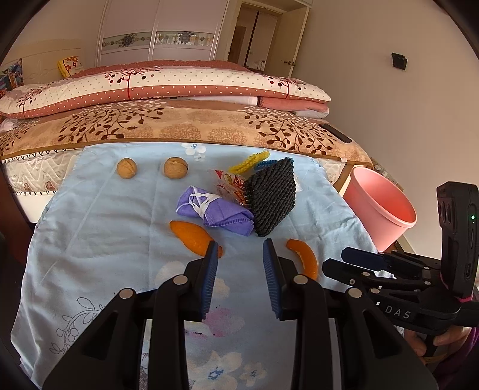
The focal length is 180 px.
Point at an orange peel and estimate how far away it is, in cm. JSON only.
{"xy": [192, 235], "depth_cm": 19.6}
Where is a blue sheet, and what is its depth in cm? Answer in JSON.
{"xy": [104, 237], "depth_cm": 17.3}
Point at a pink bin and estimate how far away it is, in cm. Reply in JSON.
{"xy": [385, 211], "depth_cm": 28.3}
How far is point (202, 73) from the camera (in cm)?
54.4
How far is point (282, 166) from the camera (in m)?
0.241
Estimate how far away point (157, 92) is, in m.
0.529
